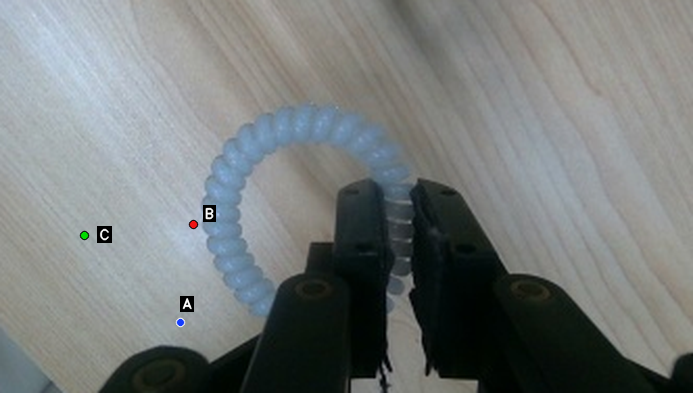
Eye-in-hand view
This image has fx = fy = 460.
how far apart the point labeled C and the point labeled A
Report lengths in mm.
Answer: The point labeled C and the point labeled A sit about 52 mm from each other.
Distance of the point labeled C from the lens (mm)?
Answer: The point labeled C is at a depth of 180 mm.
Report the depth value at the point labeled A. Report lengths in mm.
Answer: Measured from the camera, the point labeled A is 189 mm away.
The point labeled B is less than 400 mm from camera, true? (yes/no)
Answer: yes
